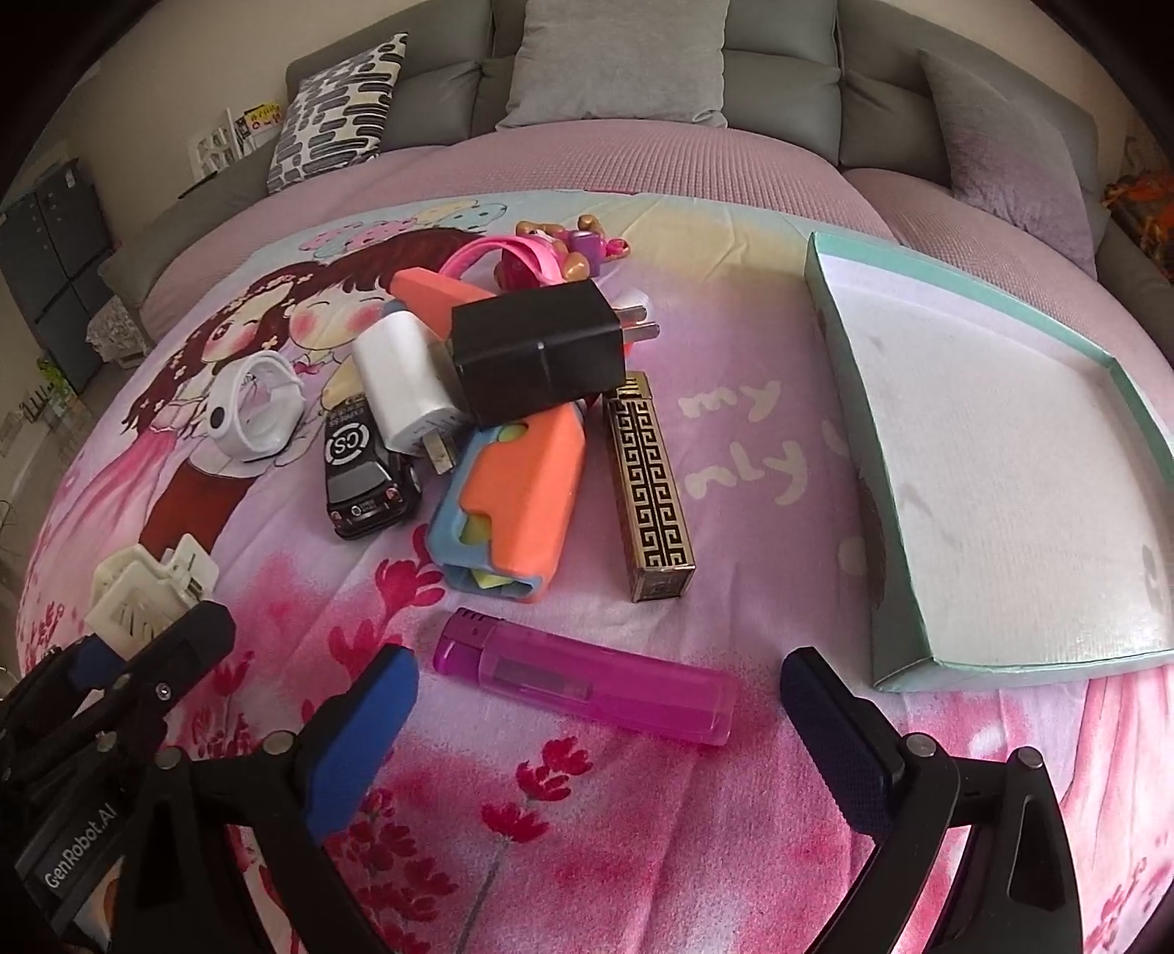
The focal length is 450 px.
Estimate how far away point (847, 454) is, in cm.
15.0
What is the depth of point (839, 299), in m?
0.201
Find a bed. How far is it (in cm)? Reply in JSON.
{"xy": [734, 808], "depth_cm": 9.1}
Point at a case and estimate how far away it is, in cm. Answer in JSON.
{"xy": [514, 500], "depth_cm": 12.5}
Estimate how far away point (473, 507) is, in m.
0.125
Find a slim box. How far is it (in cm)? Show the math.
Pixel: (654, 492)
Edge pixels: (616, 490), (674, 481)
Size in the image = √((674 - 616)² + (490 - 481)²) = 59 px
Actual size ≈ 1.7 cm
Distance = focal length · actual size / size in the image = 450 · 1.7 / 59 = 13.0 cm
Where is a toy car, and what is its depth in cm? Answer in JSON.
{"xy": [367, 470], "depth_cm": 13.0}
